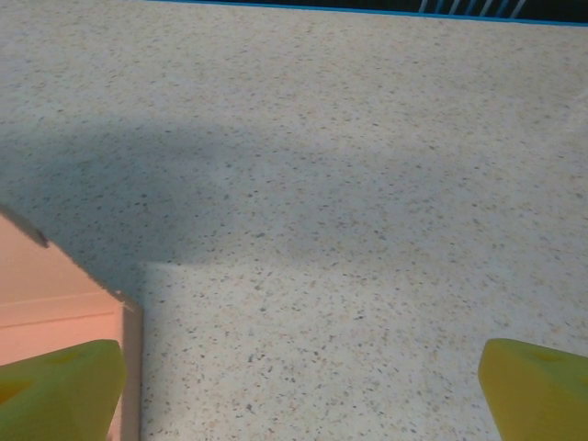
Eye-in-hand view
Q: Estimate depth: the spot at pixel (39, 364). Measure in m. Round it. Tell me briefly.
A: Roughly 0.08 m from the viewpoint.
Q: If I'm looking through this camera, how far away is the spot at pixel (536, 16), in m? Round it. Tell me briefly.
A: I'd say 0.43 m.
Q: Measure how far the spot at pixel (159, 217) and the spot at pixel (80, 352) are from each other. Measure in m. Round it. Tell me briefly.
A: That's roughly 0.23 m.
Q: Distance from the spot at pixel (536, 16) to the spot at pixel (378, 146), in m? Round it. Tell me briefly.
A: The distance is about 0.29 m.
Q: What depth would a depth sensor at the camera report for the spot at pixel (80, 352), in m? Round it. Tell me briefly.
A: Looks like 0.08 m.
Q: Please give distance of the spot at pixel (236, 278) from the spot at pixel (21, 373). Measure in m. Round it. Tell me briefly.
A: Roughly 0.21 m in a straight line.
